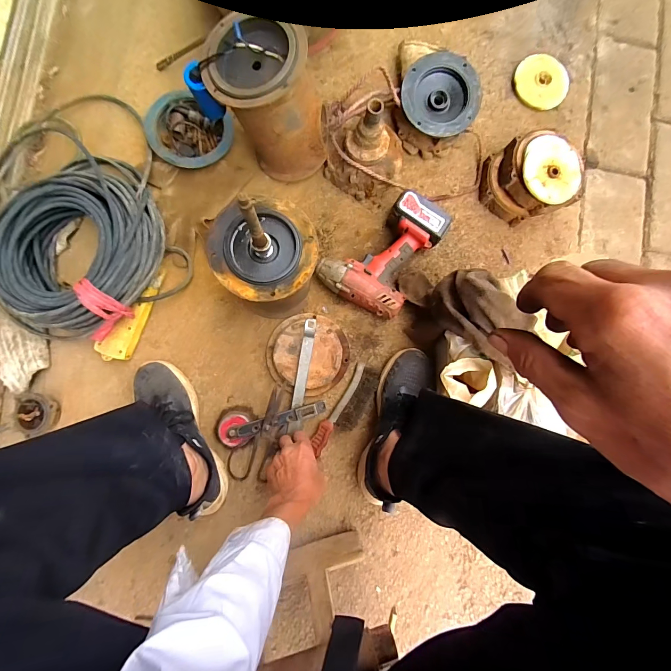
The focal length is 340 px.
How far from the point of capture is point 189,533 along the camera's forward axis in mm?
626

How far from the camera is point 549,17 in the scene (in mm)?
766

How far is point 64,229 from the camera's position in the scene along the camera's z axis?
644mm

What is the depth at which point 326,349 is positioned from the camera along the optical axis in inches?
24.87

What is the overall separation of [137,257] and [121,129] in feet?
0.979

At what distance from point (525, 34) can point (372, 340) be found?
763 mm

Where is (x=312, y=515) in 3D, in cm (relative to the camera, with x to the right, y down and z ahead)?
(-4.2, 33.5, 64.2)

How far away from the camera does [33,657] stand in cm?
22.9

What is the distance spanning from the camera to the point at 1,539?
0.237 m

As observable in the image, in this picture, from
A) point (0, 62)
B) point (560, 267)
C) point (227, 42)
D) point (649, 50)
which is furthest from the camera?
point (649, 50)

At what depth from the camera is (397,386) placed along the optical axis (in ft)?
1.987

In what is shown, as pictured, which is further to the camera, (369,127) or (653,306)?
(369,127)

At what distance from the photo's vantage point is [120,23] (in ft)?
2.251

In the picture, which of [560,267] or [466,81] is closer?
[560,267]

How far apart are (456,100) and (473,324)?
1.488ft

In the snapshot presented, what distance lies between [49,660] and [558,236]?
92.8 cm

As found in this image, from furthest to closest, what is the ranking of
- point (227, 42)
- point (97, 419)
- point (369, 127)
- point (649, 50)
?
1. point (649, 50)
2. point (369, 127)
3. point (227, 42)
4. point (97, 419)

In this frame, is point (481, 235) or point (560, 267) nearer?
point (560, 267)

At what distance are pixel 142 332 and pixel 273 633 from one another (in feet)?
1.960

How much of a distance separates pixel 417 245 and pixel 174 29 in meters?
0.639

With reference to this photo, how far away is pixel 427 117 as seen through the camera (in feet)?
2.133

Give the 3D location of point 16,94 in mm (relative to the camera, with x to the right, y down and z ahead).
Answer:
(-657, -496, 710)

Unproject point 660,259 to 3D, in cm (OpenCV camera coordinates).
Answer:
(71.2, -16.6, 75.5)
